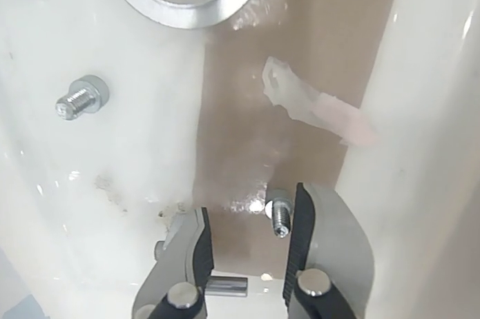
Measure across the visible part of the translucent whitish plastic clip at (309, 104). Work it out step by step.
Real size ≈ 5.1 cm
Opposite edges: (261, 74), (372, 143)
Size in the image = √((372 − 261)² + (143 − 74)²) = 131 px
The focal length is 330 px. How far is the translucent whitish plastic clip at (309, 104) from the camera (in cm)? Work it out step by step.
Distance from the camera = focal length × real size / size in the image = 330 × 5.1 / 131 = 12.8 cm
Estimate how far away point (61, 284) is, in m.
0.20
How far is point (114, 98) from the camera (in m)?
0.13
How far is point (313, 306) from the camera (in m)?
0.08
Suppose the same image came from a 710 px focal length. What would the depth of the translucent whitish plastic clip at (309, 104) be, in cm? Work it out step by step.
Distance from the camera = focal length × real size / size in the image = 710 × 5.1 / 131 = 27.6 cm
